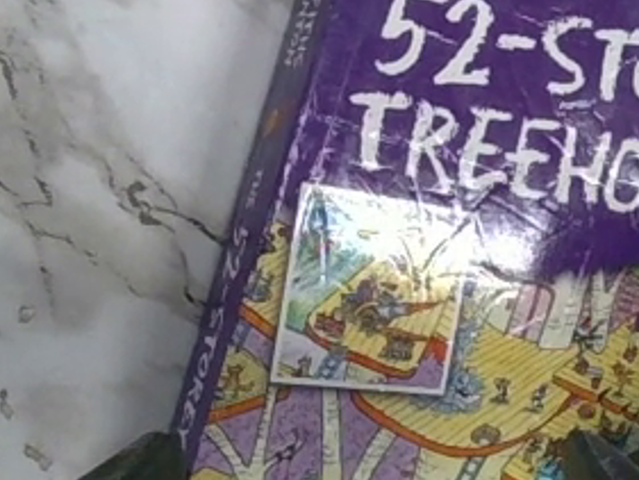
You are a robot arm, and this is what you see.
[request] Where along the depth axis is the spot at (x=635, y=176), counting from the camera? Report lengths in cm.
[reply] It's about 21.2 cm away.
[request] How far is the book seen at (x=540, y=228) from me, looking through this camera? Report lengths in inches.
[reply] Approximately 8.1 in.
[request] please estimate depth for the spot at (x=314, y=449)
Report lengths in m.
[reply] Looks like 0.194 m.
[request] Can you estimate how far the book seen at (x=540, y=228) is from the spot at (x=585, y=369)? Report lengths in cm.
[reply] Roughly 3.5 cm in a straight line.
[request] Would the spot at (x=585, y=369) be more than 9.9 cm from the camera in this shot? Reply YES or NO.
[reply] YES
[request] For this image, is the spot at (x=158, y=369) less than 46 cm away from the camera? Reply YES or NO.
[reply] YES
